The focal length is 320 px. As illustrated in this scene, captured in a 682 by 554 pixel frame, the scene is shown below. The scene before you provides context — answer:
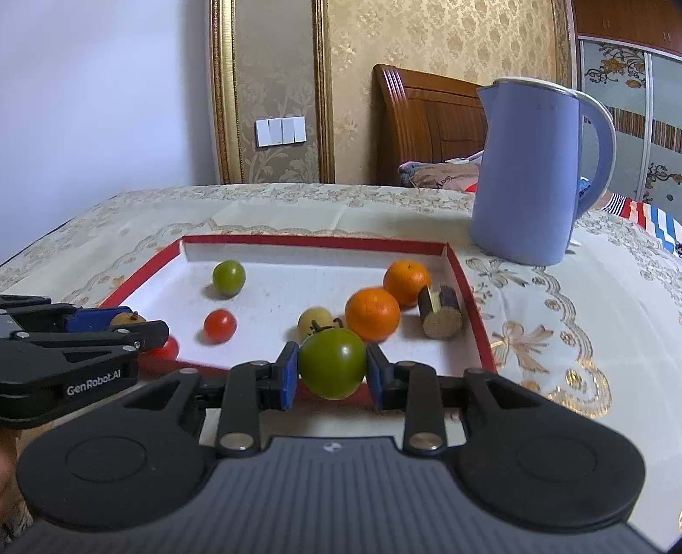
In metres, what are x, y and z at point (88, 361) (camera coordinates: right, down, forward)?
(-0.105, 0.036, 0.100)

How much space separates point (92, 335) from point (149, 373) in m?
0.10

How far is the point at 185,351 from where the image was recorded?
241 millimetres

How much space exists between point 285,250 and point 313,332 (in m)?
0.14

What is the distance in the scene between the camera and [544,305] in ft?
0.93

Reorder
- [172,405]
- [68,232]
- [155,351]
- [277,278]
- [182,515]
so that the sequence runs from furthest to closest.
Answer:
[68,232] → [277,278] → [155,351] → [172,405] → [182,515]

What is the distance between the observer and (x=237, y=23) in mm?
732

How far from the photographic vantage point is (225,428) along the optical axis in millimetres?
61

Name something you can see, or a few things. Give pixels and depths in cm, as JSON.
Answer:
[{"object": "tall lilac jug", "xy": [528, 178], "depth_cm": 32.6}, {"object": "green tomato", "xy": [333, 362], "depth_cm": 12.5}]

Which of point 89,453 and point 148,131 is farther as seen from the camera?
point 148,131

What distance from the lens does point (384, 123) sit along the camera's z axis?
3.863 feet

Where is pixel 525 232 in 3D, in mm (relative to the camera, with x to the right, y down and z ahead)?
(229, -54, 350)

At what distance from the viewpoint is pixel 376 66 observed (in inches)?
42.42

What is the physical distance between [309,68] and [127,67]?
2.010 ft

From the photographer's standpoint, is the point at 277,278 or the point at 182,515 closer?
the point at 182,515

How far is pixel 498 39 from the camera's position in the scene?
4.420ft

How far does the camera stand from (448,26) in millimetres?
1160

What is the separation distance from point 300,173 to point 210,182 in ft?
1.04
